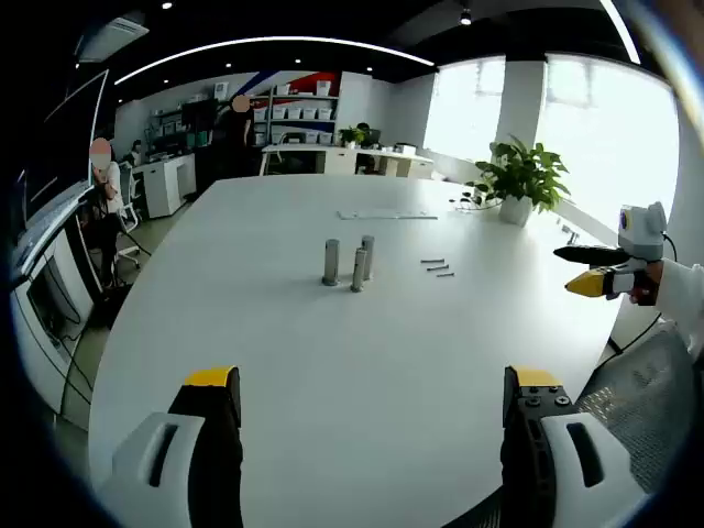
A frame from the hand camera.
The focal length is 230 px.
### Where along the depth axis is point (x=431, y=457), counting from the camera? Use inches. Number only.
5.7

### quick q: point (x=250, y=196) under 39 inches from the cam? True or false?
True

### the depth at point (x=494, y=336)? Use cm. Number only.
27.7

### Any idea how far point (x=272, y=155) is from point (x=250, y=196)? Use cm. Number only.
386.5

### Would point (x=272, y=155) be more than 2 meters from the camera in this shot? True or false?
True

